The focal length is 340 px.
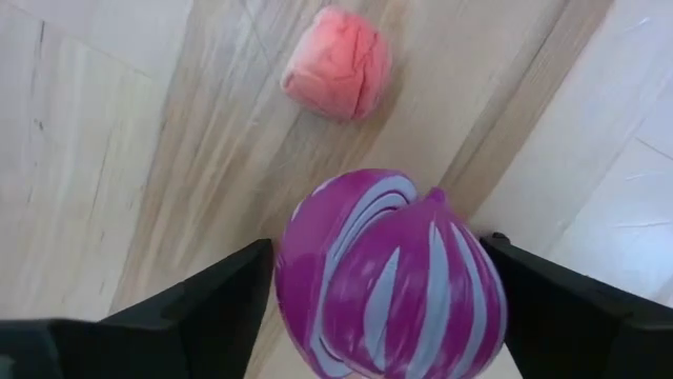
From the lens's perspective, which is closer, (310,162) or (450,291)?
(450,291)

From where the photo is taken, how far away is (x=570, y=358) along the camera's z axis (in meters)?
0.07

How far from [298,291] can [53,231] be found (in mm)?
94

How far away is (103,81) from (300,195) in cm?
6.8

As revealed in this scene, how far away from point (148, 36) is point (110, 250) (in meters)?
0.07

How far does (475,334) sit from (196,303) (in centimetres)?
5.8

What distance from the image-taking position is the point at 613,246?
11.0cm

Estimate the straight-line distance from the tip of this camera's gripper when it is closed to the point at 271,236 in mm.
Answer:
33

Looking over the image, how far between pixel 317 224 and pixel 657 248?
11.3 centimetres

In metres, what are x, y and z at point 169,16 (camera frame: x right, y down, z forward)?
(-0.049, -0.051, 0.097)

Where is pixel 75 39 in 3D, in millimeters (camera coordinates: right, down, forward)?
(-78, -45, 99)

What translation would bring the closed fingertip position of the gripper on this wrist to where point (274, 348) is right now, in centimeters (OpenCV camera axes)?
(-3.4, 3.7, 1.3)

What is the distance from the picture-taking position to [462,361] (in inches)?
2.91

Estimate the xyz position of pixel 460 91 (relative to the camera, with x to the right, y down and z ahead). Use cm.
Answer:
(3.5, -3.0, 10.0)

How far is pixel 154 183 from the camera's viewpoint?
0.11m

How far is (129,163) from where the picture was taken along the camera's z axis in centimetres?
10.8

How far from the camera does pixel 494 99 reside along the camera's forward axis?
10.0cm

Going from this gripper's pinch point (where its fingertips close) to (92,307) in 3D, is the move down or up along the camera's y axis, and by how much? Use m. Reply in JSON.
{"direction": "down", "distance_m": 0.022}

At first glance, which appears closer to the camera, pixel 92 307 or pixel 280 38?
pixel 280 38

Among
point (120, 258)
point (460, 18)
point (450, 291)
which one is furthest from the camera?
point (120, 258)

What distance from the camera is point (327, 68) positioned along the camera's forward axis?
3.07 inches

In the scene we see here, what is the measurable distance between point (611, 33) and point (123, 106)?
0.473 ft

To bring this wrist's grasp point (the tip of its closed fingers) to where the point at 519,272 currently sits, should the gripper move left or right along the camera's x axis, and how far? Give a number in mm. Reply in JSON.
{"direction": "right", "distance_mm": 34}

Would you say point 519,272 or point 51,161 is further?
point 51,161

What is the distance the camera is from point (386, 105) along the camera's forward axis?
101 mm

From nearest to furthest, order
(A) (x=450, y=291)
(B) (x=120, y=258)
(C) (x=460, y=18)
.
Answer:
(A) (x=450, y=291), (C) (x=460, y=18), (B) (x=120, y=258)

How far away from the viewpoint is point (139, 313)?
0.200 ft
